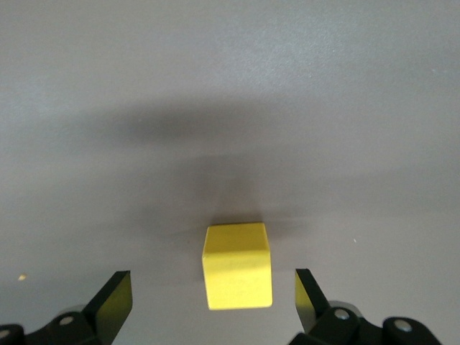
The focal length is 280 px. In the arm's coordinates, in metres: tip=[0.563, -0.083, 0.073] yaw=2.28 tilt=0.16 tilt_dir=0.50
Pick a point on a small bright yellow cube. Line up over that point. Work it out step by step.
Small bright yellow cube: pixel (237, 265)
Spot straight below the gripper: (221, 218)
Error right in the picture: about 0.014 m
Error up in the picture: about -0.016 m
Picture right, in the arm's axes = (cos(yaw), sin(yaw)) = (cos(2.28), sin(2.28)) = (-0.651, 0.759)
Picture up, in the arm's axes = (-sin(yaw), cos(yaw)) = (-0.759, -0.651)
Move = error right * picture right + error up * picture up = 0.014 * (-0.651, 0.759) + (-0.016) * (-0.759, -0.651) = (0.003, 0.021) m
Target = tip + move = (0.563, -0.083) + (0.003, 0.021) = (0.566, -0.062) m
Distance to move = sqrt(0.003^2 + 0.021^2) = 0.021 m
Lined up to begin with (within 0.02 m)? 0.021 >= 0.02, so no
